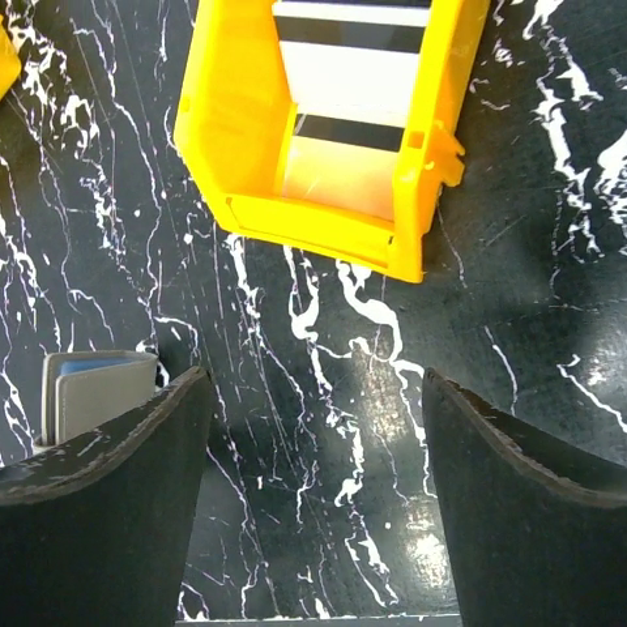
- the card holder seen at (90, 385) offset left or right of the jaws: Left 5.4 in
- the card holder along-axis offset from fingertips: 3.4 in
